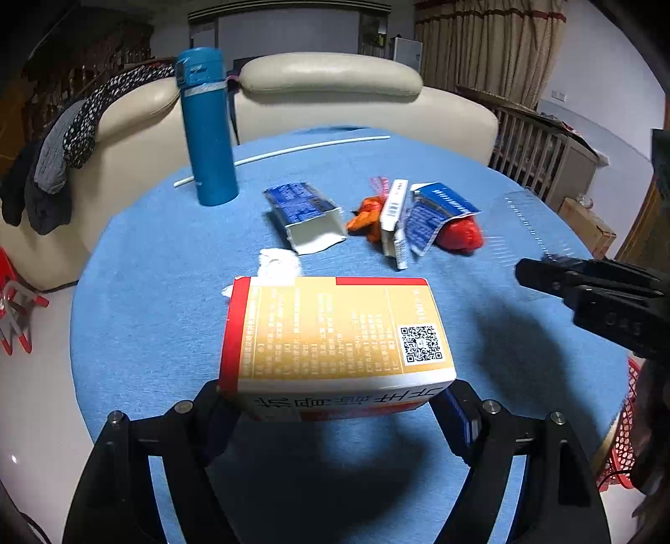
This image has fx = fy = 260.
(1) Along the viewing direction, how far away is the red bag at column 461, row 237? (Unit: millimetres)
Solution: approx. 240 millimetres
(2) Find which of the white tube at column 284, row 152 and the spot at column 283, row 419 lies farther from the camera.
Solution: the white tube at column 284, row 152
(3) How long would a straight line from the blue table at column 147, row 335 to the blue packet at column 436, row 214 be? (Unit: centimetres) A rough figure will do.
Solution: approx. 30 centimetres
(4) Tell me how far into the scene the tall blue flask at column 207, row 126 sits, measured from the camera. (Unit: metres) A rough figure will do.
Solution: approx. 0.24 metres
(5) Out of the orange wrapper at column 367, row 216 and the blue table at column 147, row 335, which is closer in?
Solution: the blue table
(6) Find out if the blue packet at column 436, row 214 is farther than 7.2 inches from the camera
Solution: yes
